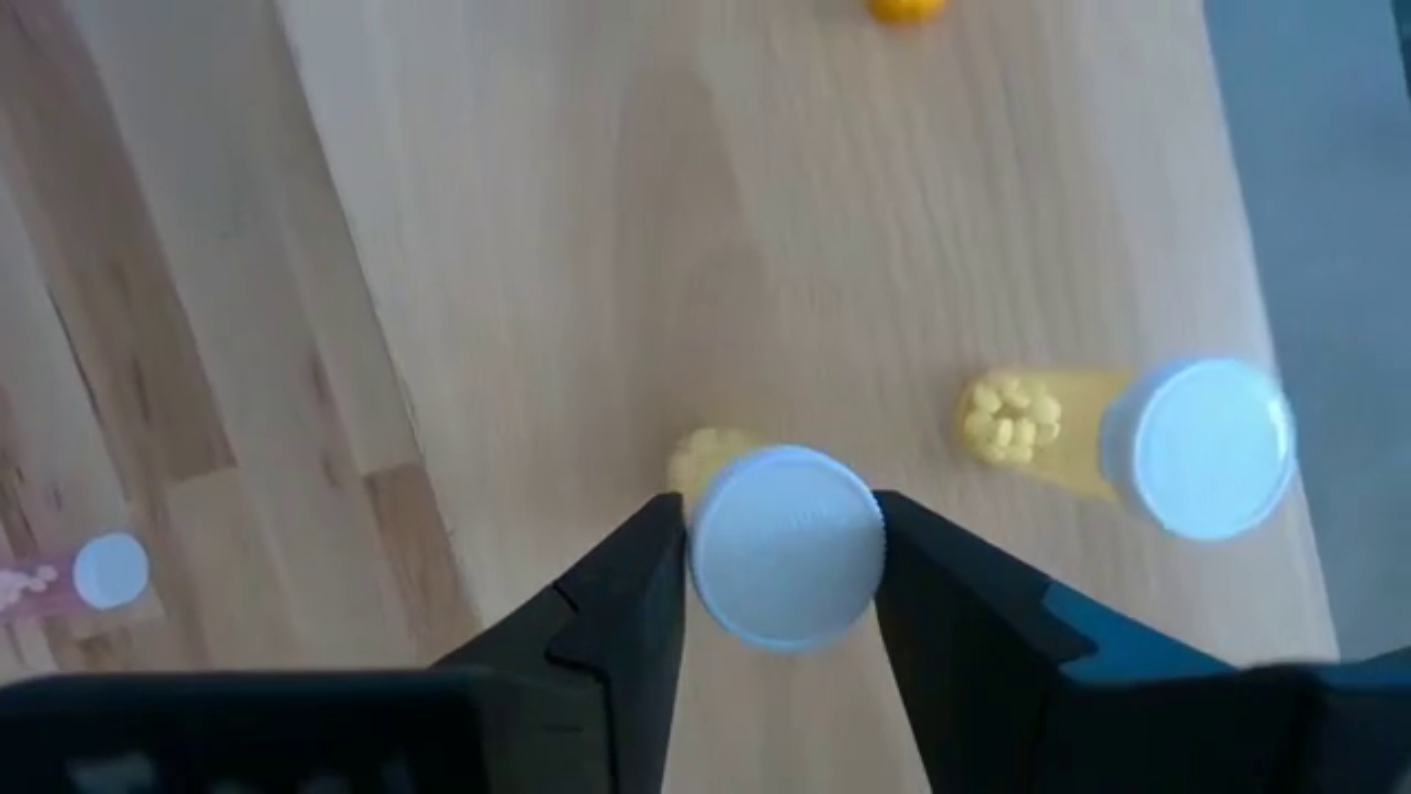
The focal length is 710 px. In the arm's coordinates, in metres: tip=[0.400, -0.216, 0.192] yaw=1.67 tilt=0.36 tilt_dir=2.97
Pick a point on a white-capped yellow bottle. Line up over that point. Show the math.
White-capped yellow bottle: pixel (785, 548)
Spot straight below the gripper: (788, 519)
Gap right in the image: about -0.003 m
Gap up in the image: about -0.001 m
Image right, in the arm's axes = (cos(yaw), sin(yaw)) = (cos(1.67), sin(1.67)) = (-0.099, 0.995)
Image up, in the arm's axes = (-sin(yaw), cos(yaw)) = (-0.995, -0.099)
Move = gap right * image right + gap up * image up = -0.003 * (-0.099, 0.995) + (-0.001) * (-0.995, -0.099) = (0.001, -0.003) m
New position = tip + move = (0.400, -0.216) + (0.001, -0.003) = (0.401, -0.219) m
Length of the move = sqrt(0.001^2 + (-0.003)^2) = 0.003 m
Lined up already (within 0.02 m)? 0.003 < 0.02, so yes
